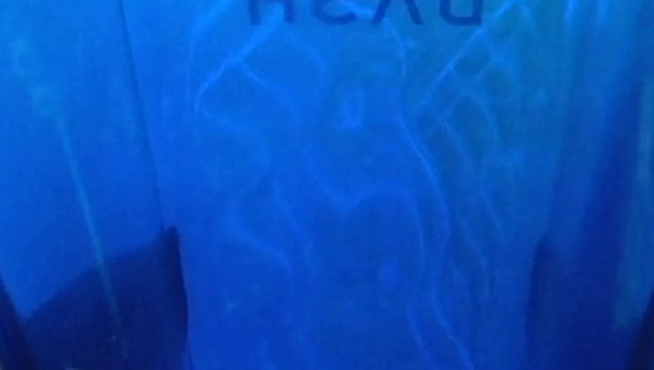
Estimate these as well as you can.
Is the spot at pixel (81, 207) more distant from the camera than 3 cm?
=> yes
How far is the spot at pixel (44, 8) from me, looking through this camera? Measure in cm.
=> 5.8
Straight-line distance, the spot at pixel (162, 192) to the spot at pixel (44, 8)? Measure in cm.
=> 1.6
